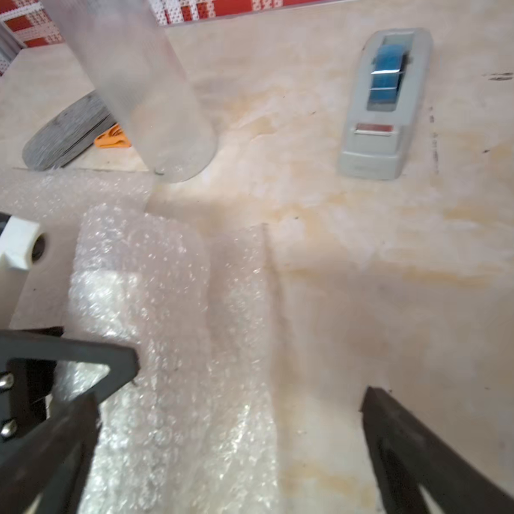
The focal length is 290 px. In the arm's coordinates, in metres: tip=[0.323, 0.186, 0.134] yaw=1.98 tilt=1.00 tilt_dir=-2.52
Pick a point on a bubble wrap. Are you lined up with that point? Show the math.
Bubble wrap: at (51, 198)
Where the gripper would land, going straight down: (283, 421)
Gap right in the picture: about -0.288 m
Gap up in the picture: about 0.245 m
Picture right, in the arm's axes = (cos(yaw), sin(yaw)) = (cos(1.98), sin(1.98)) = (-0.398, 0.917)
Picture up, in the arm's axes = (-sin(yaw), cos(yaw)) = (-0.917, -0.398)
Move = gap right * picture right + gap up * picture up = -0.288 * (-0.398, 0.917) + 0.245 * (-0.917, -0.398) = (-0.110, -0.362) m
Goal = tip + move = (0.323, 0.186) + (-0.110, -0.362) = (0.213, -0.176) m
Length of the move = sqrt((-0.110)^2 + (-0.362)^2) = 0.378 m
Lined up (within 0.02 m)? 0.378 >= 0.02, so no
